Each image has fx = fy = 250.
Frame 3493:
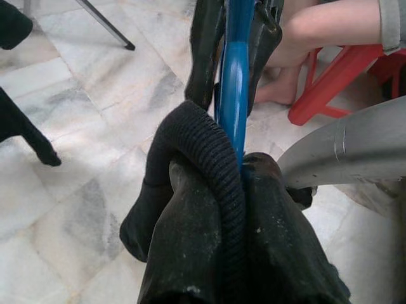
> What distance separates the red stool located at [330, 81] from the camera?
77.9 cm.
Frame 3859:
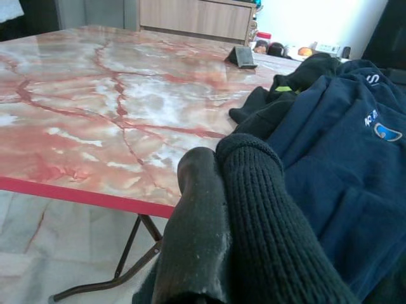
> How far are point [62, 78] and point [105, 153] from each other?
22.6 cm.
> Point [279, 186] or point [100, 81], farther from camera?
Point [100, 81].
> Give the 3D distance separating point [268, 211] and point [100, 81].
40.2 cm.
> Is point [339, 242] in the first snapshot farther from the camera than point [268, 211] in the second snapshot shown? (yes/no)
Yes.
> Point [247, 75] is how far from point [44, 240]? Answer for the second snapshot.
96.5 cm.
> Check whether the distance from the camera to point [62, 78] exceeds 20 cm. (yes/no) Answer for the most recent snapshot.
Yes.
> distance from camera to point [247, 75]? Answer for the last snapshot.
58.3 cm.
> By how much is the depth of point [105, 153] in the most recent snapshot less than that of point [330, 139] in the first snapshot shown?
11.0 cm.
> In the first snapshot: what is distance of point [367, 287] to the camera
83.2 cm.
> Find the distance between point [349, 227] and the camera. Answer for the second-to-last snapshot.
86.6 cm.
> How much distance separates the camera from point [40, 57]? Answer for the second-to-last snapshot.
94.4 cm.
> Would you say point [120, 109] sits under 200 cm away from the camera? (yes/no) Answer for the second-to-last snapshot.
Yes.
